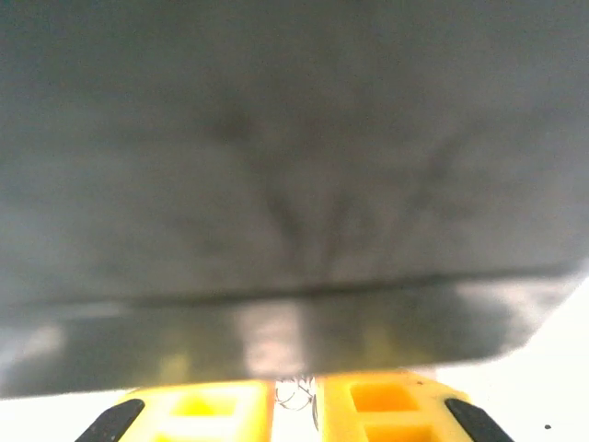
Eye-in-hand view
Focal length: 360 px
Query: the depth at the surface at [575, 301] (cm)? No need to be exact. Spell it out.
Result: thirty-one centimetres
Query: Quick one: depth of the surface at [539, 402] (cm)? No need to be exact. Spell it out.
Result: twenty-five centimetres
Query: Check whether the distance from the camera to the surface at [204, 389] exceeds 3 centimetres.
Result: yes
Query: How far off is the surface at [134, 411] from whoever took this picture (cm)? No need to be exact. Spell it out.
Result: six centimetres
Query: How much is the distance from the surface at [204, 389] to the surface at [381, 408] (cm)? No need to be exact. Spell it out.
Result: four centimetres
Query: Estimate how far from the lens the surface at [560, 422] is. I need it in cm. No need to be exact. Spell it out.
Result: twenty-five centimetres
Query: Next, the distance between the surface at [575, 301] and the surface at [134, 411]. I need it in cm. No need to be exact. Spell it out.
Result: thirty-seven centimetres
